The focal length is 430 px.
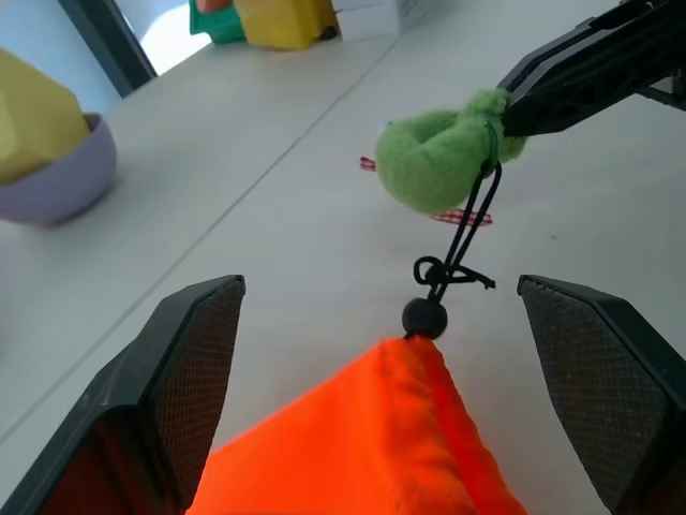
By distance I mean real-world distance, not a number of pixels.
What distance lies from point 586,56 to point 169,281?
238 mm

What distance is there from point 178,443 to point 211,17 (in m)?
0.678

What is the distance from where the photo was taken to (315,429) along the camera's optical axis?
0.148 meters

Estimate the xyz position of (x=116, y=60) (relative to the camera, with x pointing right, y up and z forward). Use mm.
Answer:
(-431, 380, 800)

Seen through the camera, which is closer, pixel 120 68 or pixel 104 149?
pixel 104 149

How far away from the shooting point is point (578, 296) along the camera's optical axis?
0.079 m

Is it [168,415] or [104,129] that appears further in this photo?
[104,129]

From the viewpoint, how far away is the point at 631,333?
0.220 feet

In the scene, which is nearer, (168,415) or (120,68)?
(168,415)

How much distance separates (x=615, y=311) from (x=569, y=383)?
1.8 cm

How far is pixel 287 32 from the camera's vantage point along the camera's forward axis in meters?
0.509

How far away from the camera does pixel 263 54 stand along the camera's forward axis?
0.559 meters

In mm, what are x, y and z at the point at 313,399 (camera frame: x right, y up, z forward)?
(-11, -53, 160)

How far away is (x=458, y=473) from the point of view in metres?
0.108

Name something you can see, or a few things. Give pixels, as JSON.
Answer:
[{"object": "thin black cord", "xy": [463, 231]}]

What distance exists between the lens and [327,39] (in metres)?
0.523

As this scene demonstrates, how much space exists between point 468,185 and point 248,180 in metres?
0.219

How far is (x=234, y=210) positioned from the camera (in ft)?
0.990
